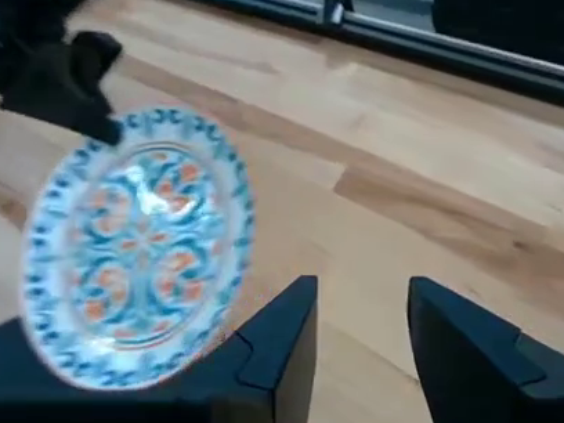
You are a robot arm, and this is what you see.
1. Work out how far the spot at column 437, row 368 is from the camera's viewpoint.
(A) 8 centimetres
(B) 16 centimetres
A
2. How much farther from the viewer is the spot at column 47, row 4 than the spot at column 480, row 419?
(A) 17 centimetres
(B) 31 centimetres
B
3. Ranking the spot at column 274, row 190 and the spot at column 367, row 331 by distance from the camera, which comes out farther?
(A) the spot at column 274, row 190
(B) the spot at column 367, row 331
A
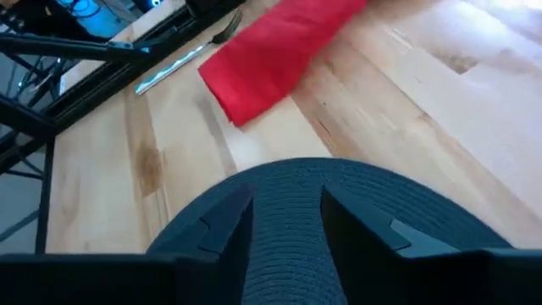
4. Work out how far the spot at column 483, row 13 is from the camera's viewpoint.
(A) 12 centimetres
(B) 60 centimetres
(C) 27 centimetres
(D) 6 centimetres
C
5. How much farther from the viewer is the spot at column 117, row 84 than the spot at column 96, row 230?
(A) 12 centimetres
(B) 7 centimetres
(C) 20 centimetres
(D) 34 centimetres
A
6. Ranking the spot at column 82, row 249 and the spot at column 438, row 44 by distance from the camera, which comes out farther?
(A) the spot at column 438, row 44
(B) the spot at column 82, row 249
B
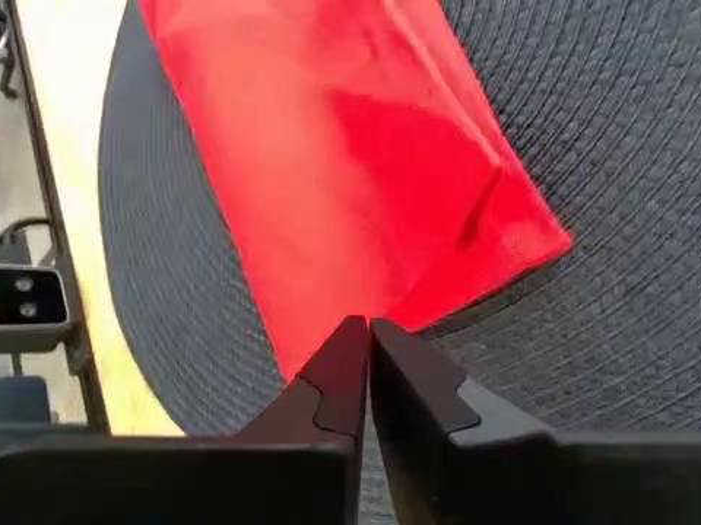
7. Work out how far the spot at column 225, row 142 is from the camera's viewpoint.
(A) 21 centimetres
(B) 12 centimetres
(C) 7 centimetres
A
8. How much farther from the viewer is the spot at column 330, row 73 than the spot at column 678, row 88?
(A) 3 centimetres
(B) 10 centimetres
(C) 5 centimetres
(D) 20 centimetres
C
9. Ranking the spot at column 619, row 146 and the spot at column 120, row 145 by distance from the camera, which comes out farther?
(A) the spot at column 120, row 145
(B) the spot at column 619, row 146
A
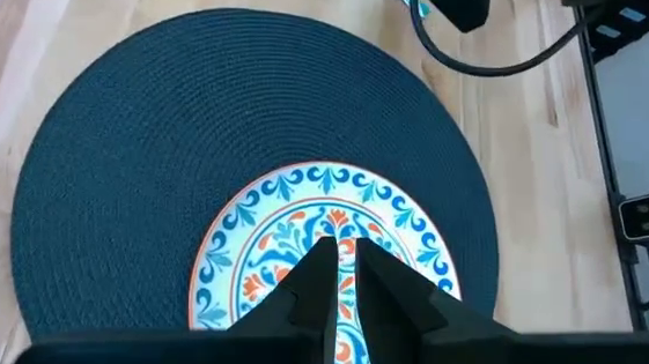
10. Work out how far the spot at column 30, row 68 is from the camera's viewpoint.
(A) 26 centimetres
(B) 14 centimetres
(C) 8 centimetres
A
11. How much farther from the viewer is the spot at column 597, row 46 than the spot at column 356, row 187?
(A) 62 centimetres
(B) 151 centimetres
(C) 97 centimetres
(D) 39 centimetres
D
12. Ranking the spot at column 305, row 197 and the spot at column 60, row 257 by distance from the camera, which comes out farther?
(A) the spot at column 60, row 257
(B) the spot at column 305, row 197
B
